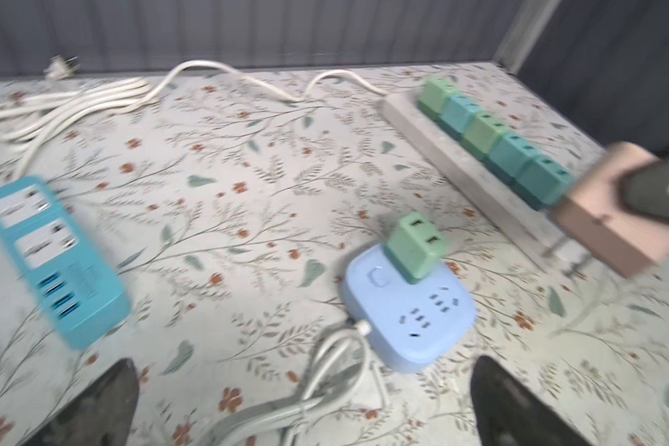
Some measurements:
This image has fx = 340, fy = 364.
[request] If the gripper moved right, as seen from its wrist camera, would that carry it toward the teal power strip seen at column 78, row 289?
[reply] no
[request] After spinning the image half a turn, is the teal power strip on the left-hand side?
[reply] no
